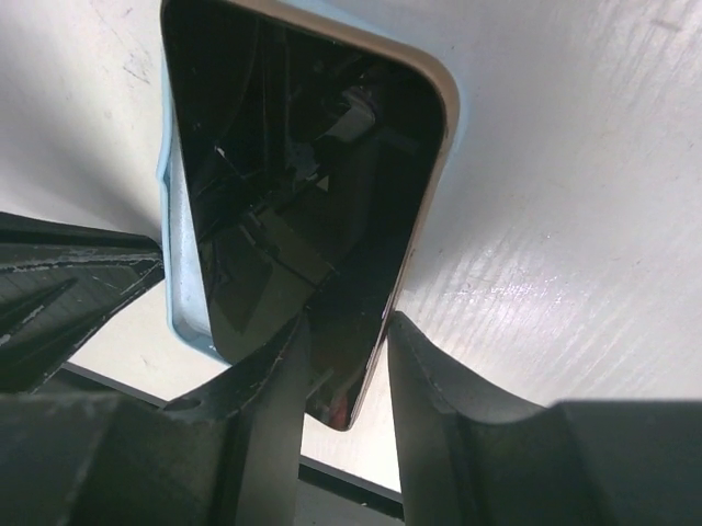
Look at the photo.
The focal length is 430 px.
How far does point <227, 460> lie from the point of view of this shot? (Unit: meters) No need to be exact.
0.06 m
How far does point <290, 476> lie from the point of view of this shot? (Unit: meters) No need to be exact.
0.11 m
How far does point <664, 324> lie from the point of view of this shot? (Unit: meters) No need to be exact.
0.13 m
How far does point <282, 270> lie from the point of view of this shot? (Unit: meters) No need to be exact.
0.15 m
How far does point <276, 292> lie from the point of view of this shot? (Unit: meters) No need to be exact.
0.15 m
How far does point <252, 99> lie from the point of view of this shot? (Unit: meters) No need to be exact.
0.11 m
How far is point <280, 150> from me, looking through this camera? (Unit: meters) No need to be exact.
0.12 m
